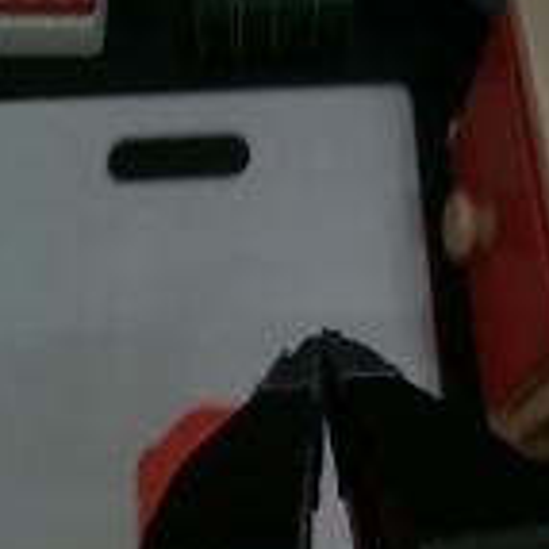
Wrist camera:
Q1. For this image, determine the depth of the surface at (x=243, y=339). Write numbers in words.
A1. Twelve inches.

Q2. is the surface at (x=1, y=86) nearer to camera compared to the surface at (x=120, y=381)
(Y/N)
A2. N.

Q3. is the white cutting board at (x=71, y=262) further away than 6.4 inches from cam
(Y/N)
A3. Y.

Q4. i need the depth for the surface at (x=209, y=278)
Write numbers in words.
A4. Thirteen inches.

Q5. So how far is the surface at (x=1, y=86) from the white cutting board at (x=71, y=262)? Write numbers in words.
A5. Four inches.

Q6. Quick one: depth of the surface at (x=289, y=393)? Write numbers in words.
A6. Four inches.

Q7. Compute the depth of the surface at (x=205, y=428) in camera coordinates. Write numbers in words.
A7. Eleven inches.

